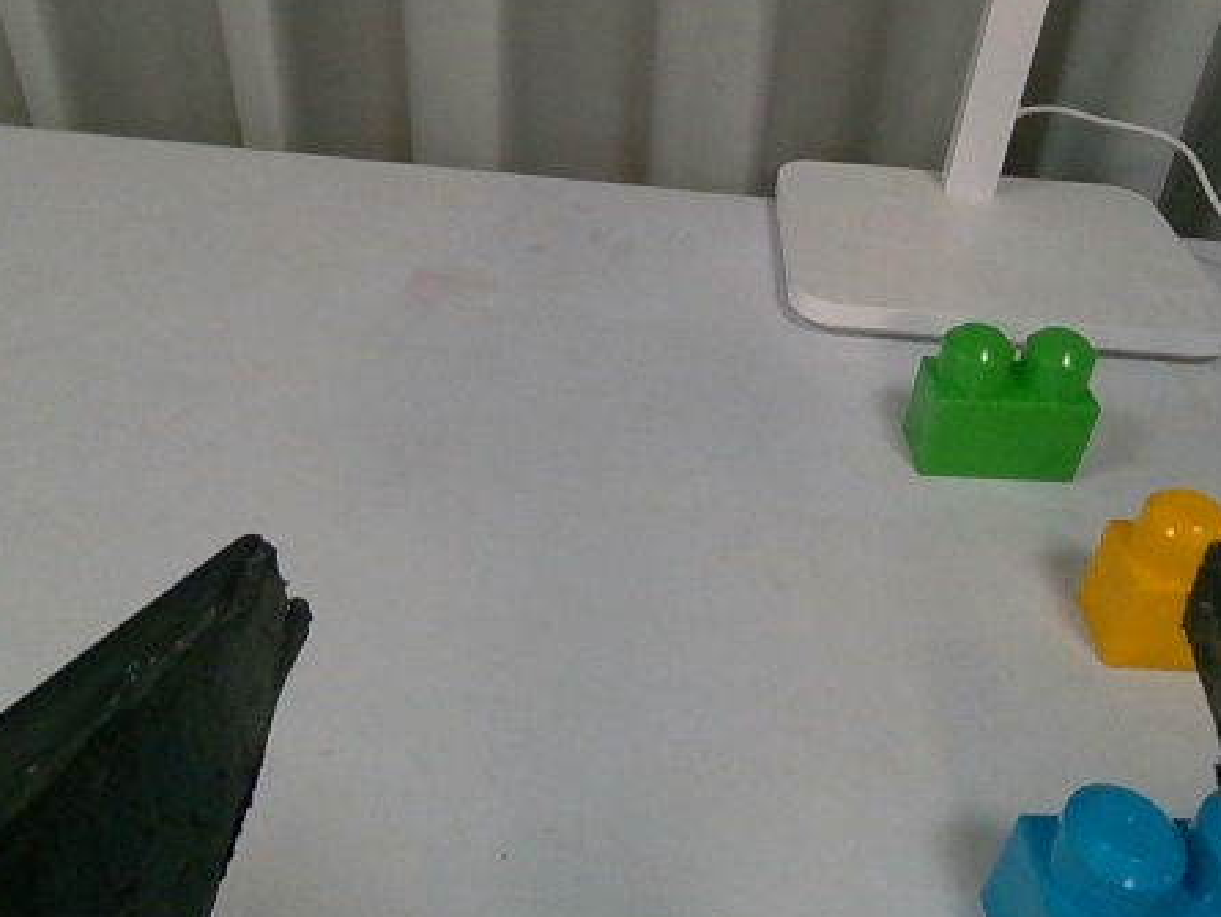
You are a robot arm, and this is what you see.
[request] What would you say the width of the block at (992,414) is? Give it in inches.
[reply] 2.9 inches
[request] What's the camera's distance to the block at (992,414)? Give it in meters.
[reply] 0.434 meters
